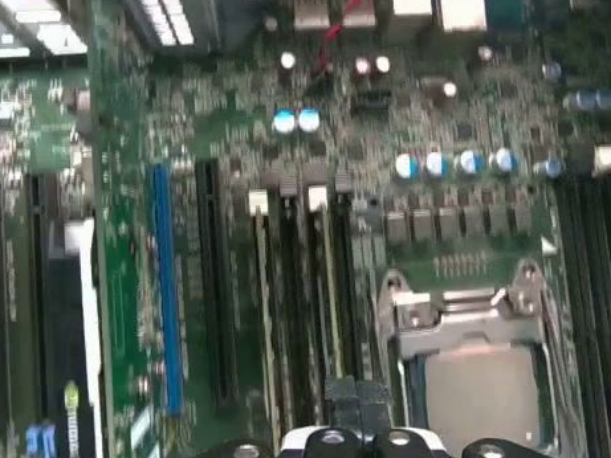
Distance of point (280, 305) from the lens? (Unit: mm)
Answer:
200 millimetres
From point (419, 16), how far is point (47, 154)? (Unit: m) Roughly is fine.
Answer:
0.15 metres
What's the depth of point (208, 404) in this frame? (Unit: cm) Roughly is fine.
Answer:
20 centimetres
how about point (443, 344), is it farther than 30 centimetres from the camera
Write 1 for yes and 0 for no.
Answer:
0
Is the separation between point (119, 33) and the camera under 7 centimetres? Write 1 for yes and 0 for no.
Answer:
0
